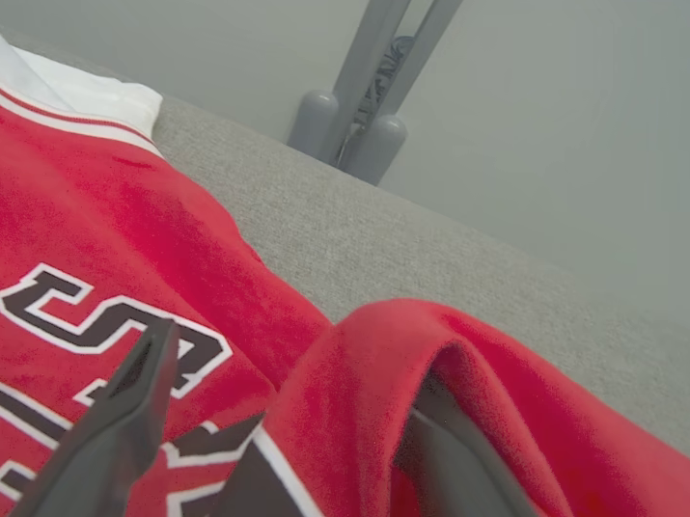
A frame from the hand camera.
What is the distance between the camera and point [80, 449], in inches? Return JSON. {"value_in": 2.5}
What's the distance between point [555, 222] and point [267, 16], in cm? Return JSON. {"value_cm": 36.2}
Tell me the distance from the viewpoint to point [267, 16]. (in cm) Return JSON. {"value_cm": 44.4}
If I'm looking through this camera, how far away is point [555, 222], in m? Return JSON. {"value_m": 0.550}
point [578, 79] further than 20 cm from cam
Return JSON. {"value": true}
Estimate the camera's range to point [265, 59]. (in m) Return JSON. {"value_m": 0.473}
